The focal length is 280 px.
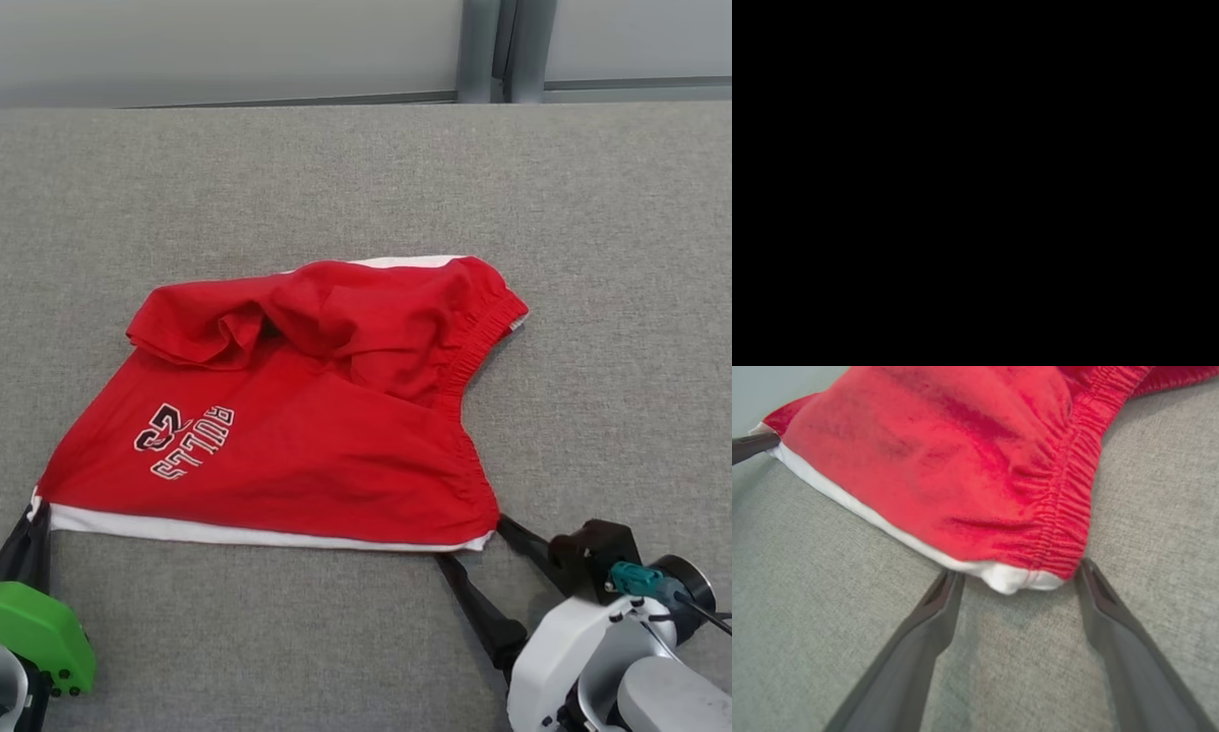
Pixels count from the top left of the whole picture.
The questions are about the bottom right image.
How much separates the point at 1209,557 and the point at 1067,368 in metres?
0.10

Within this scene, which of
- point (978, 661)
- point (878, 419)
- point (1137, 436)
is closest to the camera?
point (978, 661)

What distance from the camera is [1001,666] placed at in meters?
0.10

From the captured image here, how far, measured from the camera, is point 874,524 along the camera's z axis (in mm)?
161

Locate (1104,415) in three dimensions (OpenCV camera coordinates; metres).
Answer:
(0.057, -0.059, 0.116)

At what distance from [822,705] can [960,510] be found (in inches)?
3.84

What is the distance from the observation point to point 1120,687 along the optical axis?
66 millimetres

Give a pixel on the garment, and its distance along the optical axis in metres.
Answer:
(963, 455), 0.120 metres

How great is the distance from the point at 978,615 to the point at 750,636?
0.13 meters

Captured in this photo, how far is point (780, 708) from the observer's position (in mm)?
129

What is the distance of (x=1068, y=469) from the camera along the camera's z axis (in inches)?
4.14

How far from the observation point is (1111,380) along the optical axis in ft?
0.37

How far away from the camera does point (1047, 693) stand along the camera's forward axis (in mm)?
87

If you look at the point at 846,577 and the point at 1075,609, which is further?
the point at 846,577

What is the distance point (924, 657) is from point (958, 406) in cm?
10.2

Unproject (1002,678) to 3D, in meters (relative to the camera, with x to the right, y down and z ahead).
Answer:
(0.009, 0.044, 0.095)

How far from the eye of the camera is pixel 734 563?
210 millimetres

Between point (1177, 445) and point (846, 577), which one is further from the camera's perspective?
point (846, 577)
